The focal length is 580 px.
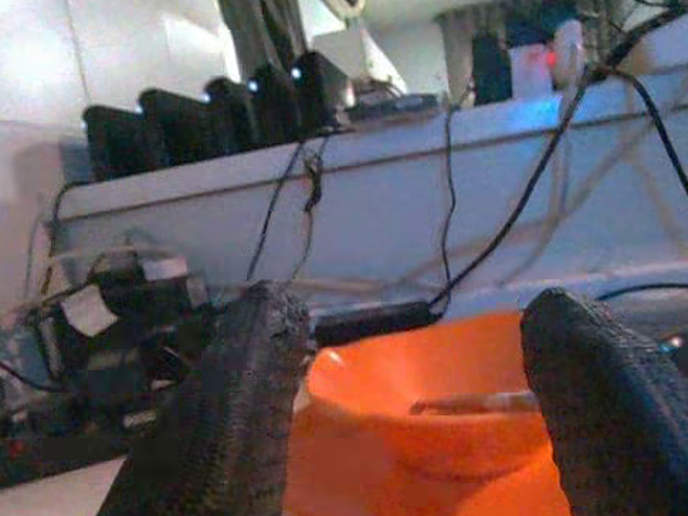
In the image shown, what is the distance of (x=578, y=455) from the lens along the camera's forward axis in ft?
0.256

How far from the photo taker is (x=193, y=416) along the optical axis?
0.222ft

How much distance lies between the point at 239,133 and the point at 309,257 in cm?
19.6

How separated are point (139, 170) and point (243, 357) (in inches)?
30.09

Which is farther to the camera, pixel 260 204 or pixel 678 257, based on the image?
pixel 260 204

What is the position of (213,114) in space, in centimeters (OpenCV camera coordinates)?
(-16.8, -18.4, 75.3)

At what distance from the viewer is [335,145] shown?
646 mm

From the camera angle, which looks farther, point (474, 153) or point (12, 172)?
point (12, 172)

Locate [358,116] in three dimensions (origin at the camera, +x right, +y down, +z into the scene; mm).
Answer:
(15, -145, 600)

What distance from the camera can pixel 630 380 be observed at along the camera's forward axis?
68 mm

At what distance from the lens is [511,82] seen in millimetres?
658

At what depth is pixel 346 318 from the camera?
639mm

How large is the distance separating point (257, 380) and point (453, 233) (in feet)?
1.900

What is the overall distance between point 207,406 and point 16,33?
874 mm

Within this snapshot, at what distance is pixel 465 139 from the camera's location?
610 mm

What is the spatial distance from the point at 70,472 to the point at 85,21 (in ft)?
2.393

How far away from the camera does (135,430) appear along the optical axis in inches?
18.06

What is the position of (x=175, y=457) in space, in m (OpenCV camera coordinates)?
(-0.019, 0.022, 0.063)

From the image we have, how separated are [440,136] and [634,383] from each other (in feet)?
1.870

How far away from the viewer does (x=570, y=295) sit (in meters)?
0.095
